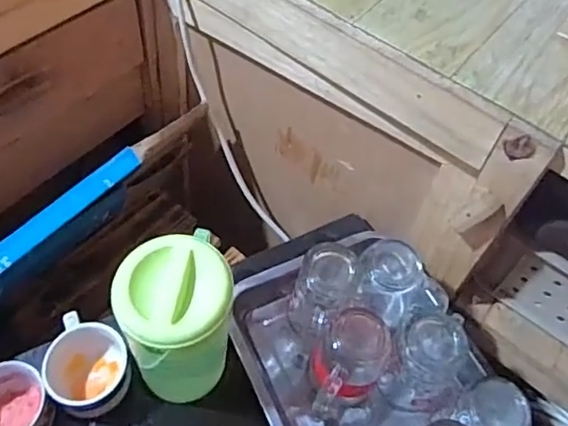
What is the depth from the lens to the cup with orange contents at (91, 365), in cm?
61.7
